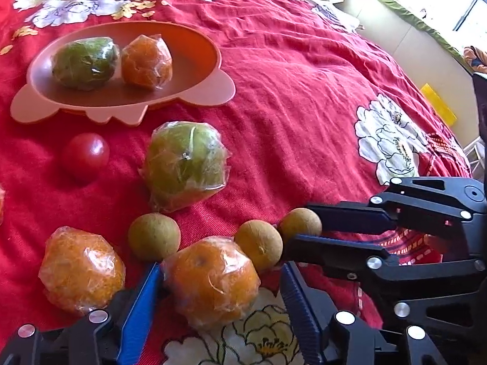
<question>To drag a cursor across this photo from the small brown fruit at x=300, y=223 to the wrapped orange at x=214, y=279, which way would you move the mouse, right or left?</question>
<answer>left</answer>
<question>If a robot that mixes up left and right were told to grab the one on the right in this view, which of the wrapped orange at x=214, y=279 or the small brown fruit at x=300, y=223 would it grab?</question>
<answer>the wrapped orange</answer>
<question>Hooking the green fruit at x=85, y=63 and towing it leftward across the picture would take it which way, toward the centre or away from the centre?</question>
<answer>away from the centre</answer>
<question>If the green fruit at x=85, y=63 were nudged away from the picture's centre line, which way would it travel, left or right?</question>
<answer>left</answer>
